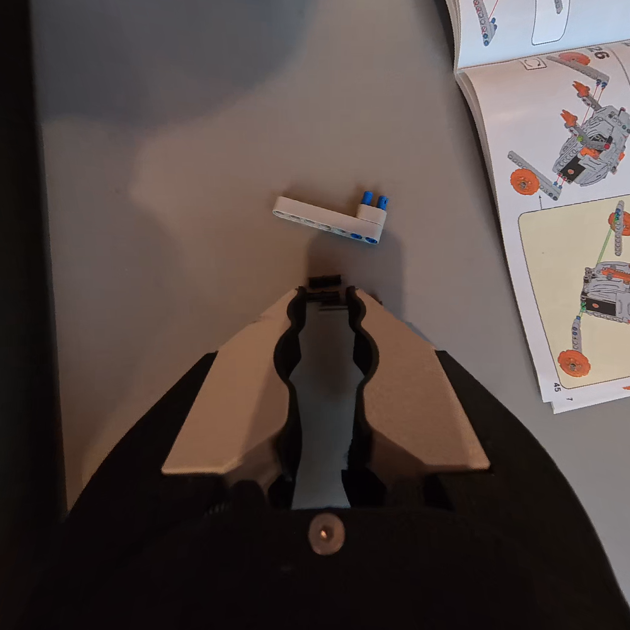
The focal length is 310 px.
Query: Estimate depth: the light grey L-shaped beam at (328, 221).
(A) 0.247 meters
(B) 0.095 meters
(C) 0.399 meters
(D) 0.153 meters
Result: (D)
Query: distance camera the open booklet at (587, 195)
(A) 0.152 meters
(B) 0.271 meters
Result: (A)
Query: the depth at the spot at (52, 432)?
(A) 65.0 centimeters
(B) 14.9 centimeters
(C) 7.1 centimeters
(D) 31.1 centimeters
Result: (B)
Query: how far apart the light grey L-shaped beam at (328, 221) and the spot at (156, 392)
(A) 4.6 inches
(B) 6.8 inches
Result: (A)
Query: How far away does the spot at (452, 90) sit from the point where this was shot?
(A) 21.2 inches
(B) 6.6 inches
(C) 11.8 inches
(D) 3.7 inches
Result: (B)
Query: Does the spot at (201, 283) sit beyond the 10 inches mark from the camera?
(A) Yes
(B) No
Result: (B)
